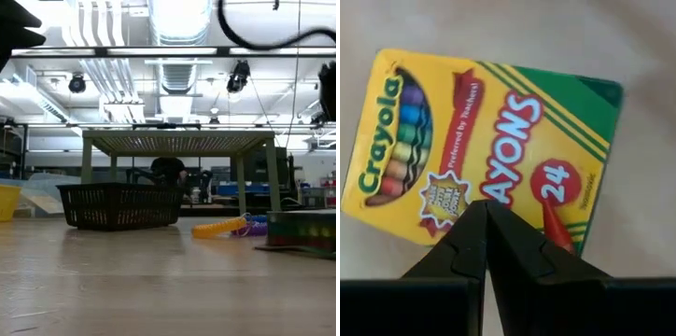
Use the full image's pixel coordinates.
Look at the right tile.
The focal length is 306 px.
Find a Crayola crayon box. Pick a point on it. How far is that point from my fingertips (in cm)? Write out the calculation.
Where the fingertips would meet: at (492, 218), depth ≈ 10.9 cm
Crayola crayon box: at (479, 149), depth ≈ 10.4 cm
Forward = object depth - fingertip depth = 10.4 - 10.9 = -0.5 cm
Right of the fingertips ≈ -0.5 cm
Down from the fingertips ≈ -2.4 cm
Straight-line distance = √(forward² + right² + down²) = √((-0.5)² + (-0.5)² + (-2.4)²) = 2.5 cm
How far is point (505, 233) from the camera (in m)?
0.08
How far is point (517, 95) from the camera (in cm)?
10.0
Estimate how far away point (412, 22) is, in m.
0.12
